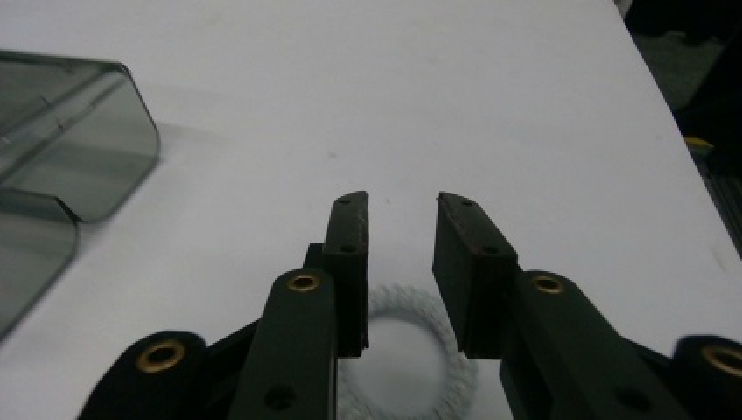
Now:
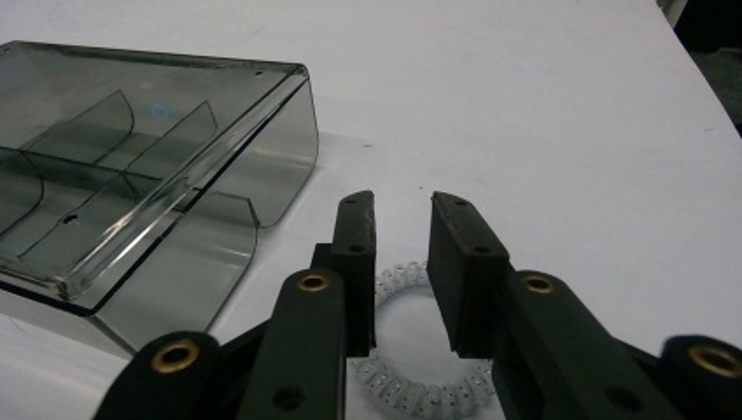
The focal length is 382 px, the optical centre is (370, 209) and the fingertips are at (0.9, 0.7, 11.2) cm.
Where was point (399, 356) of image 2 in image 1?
[370, 385]
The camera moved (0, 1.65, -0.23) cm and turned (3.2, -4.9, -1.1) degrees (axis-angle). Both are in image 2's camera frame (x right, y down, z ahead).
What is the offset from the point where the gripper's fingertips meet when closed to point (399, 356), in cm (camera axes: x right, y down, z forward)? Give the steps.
Match in image 1: (370, 385)
Lens distortion: small
With the camera's turn undone = (370, 385) rotated by (-3.2, 4.9, 1.1) degrees = (400, 413)
Parallax in y = 413 - 356 = 57 px
Pixels from centre = 413 - 209 = 204 px
Depth = (focal length · move down - pixels from centre · move ahead) / parallax = (382 · 1.65 - 204 · (-0.23)) / 57 = (630.3 - (-46.92)) / 57 = 677.22 / 57 = 11.9 cm
Right of the camera = (x - centre x) · depth / focal length = (399 - 370) · 11.9 / 382 = 0.9 cm
Down from the camera = (y - centre y) · depth / focal length = (356 - 209) · 11.9 / 382 = 4.6 cm
Offset = (right, down, depth) - fingertips = (0.9, 4.6, 11.9) - (0.9, 0.7, 11.2) = (0.0, 3.9, 0.7) cm
Between the fingers? no
